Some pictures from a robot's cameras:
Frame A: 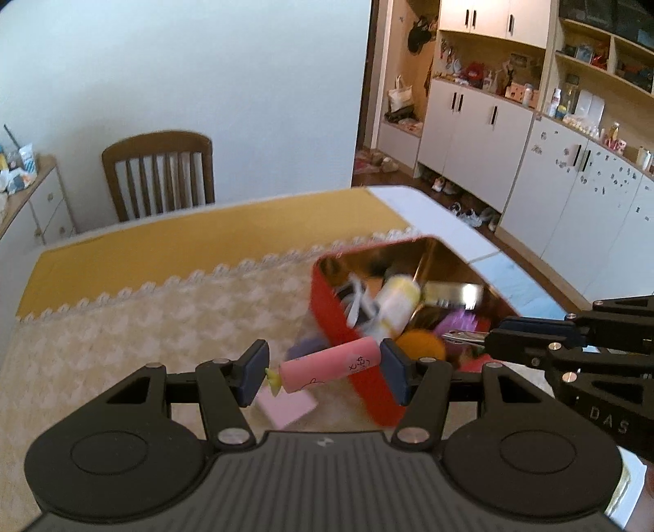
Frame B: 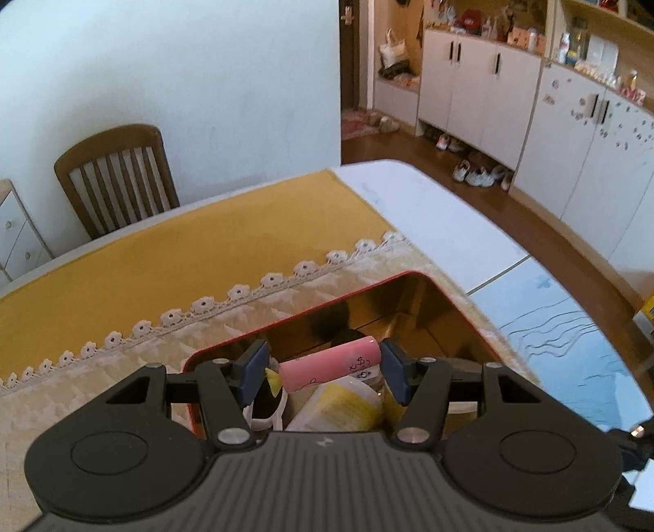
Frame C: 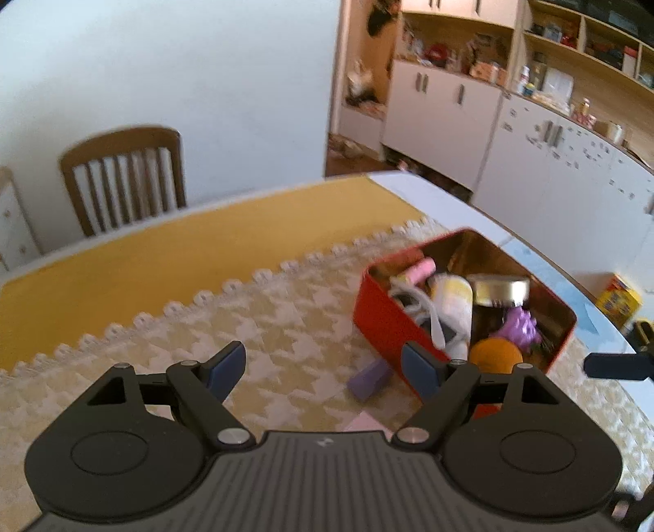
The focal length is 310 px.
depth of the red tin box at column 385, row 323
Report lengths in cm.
26 cm
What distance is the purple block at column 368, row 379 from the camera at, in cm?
24 cm
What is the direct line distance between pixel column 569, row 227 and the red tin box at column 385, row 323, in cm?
193 cm
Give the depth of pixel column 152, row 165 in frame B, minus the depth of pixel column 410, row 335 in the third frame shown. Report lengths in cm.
56 cm
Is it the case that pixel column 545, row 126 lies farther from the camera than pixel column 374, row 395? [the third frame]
yep
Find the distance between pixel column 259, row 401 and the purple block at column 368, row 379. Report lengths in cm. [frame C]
9 cm
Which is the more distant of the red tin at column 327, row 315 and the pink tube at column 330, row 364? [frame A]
the red tin
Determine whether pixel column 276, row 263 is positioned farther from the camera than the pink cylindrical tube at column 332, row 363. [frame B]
yep
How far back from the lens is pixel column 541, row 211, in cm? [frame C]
159 cm
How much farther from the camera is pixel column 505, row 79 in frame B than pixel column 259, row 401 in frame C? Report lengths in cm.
113 cm
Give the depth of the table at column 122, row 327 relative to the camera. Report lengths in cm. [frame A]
31 cm
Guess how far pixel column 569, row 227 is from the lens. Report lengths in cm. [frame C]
145 cm
